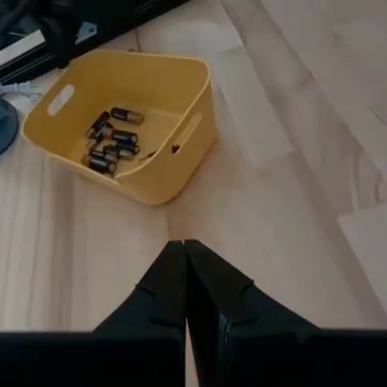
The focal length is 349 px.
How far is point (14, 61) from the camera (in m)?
0.660
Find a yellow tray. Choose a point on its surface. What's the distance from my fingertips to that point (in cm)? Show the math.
Where the fingertips would meet: pixel (178, 257), depth ≈ 11.0 cm
Yellow tray: pixel (155, 176), depth ≈ 30.8 cm
Forward = object depth - fingertip depth = 30.8 - 11.0 = 19.8 cm
Right of the fingertips ≈ -0.2 cm
Down from the fingertips ≈ -3.7 cm
Total distance = √(forward² + right² + down²) = √(19.8² + (-0.2)² + (-3.7)²) = 20.1 cm
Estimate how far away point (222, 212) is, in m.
0.325
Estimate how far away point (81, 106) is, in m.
0.449
